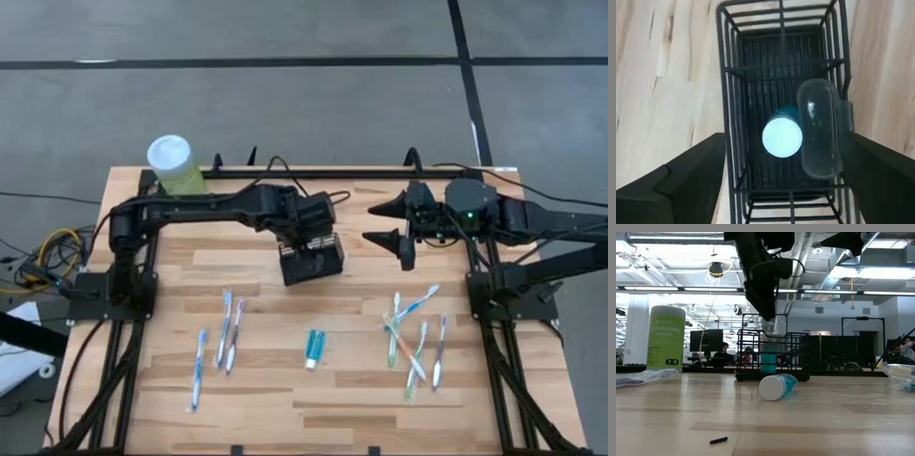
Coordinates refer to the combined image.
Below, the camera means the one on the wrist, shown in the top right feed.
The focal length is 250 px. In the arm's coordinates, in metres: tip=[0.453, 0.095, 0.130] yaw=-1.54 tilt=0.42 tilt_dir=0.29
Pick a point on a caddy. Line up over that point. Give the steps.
Caddy: pixel (781, 101)
Going straight down, the gripper lands at: (788, 133)
Error right in the image: about -0.008 m
Error up in the image: about 0.020 m
Image right, in the arm's axes = (cos(yaw), sin(yaw)) = (cos(-1.54), sin(-1.54)) = (0.031, -1.000)
Image up, in the arm's axes = (-sin(yaw), cos(yaw)) = (1.000, 0.031)
Move = error right * image right + error up * image up = -0.008 * (0.031, -1.000) + 0.020 * (1.000, 0.031) = (0.020, 0.009) m
Goal = tip + move = (0.453, 0.095) + (0.020, 0.009) = (0.473, 0.104) m
Length of the move = sqrt(0.020^2 + 0.009^2) = 0.022 m
Lined up already (within 0.02 m)? 0.022 >= 0.02, so no
